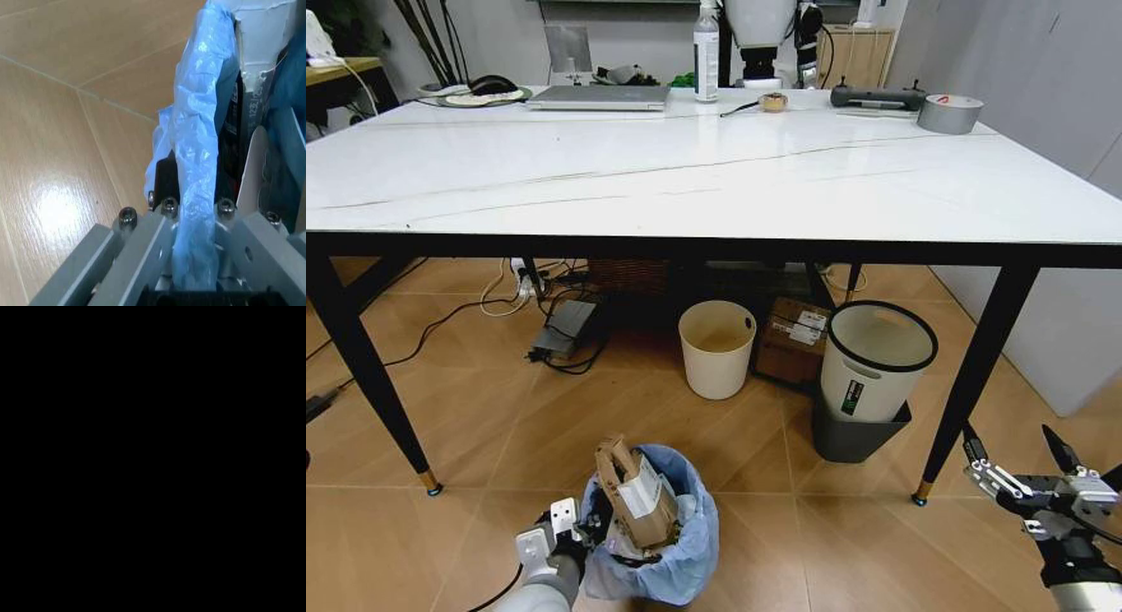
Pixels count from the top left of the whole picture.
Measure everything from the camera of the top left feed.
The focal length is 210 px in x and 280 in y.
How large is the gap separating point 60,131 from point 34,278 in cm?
15.2

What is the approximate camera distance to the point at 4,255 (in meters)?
0.270

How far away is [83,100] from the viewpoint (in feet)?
1.115

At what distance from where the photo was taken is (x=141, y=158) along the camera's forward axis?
0.330m

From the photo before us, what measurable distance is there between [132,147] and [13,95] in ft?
0.611

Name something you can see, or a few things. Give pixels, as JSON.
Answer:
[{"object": "crinkled blue bag", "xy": [198, 160]}]

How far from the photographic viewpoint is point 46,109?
0.327 meters

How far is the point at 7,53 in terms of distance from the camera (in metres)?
0.341

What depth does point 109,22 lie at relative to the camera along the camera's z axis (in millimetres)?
388

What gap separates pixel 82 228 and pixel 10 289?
0.093 meters

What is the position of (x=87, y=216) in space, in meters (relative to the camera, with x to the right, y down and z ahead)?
(-0.092, 0.067, 0.296)

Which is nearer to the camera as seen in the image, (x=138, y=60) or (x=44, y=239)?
(x=44, y=239)

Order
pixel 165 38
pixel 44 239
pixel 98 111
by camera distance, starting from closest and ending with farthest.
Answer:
pixel 44 239
pixel 98 111
pixel 165 38

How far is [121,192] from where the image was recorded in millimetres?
312

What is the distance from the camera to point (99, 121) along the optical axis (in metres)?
0.334

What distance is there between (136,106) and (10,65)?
200mm

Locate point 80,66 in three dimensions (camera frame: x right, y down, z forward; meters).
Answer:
(-0.120, -0.109, 0.355)

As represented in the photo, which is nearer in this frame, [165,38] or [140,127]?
[140,127]
